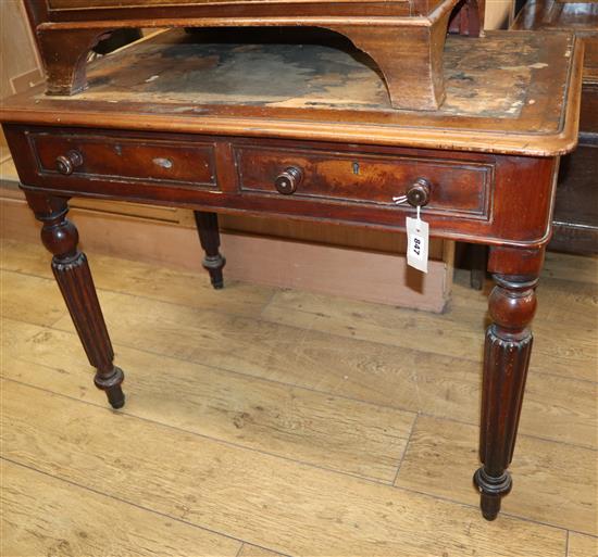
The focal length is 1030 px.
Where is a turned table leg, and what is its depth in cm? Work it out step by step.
Position in the image: (503, 385)
Edges: (488, 518), (514, 277)
Apparent size = sqrt((514 - 488)^2 + (518 - 277)^2) = 242 px
Physical size ≈ 43.2 cm
Depth = focal length * physical size / apparent size = 1030 * 43.2 / 242 = 183.9 cm
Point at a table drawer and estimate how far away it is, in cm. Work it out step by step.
Position in the image: (368, 178)
Edges: (237, 167), (489, 189)
Apparent size = sqrt((489 - 237)^2 + (189 - 167)^2) = 253 px
Physical size ≈ 42.7 cm
Depth = focal length * physical size / apparent size = 1030 * 42.7 / 253 = 173.8 cm
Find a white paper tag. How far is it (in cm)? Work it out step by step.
Position in the image: (416, 243)
Edges: (415, 218), (419, 269)
Apparent size = sqrt((419 - 415)^2 + (269 - 218)^2) = 51 px
Physical size ≈ 8.7 cm
Depth = focal length * physical size / apparent size = 1030 * 8.7 / 51 = 175.7 cm
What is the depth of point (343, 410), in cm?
239.0
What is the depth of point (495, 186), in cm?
165.6
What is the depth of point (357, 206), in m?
1.781
